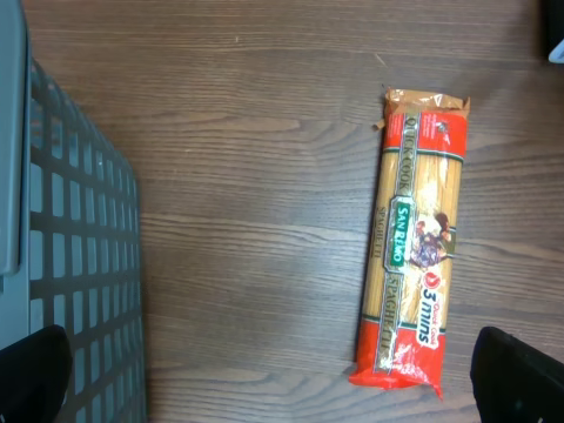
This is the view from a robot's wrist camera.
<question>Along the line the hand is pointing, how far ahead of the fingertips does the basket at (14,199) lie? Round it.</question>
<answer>0.08 m</answer>
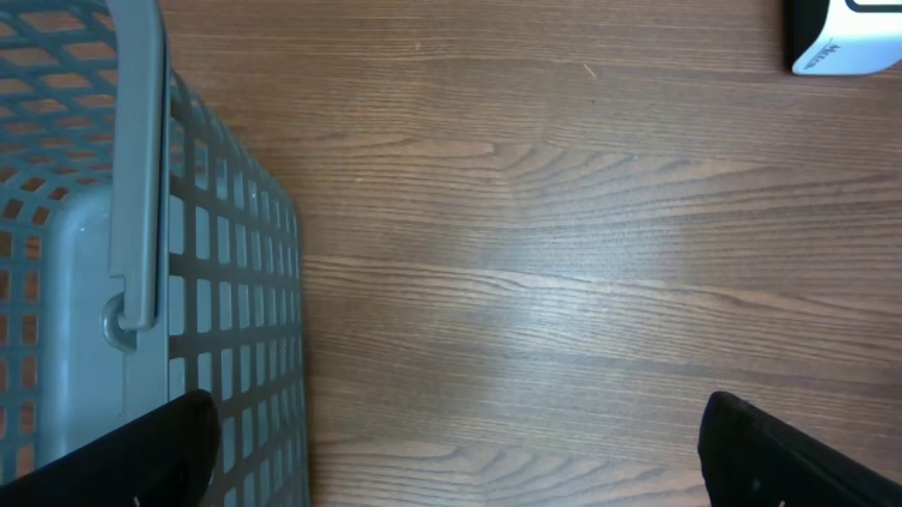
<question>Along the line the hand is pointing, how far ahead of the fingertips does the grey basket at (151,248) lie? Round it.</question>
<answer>0.08 m</answer>
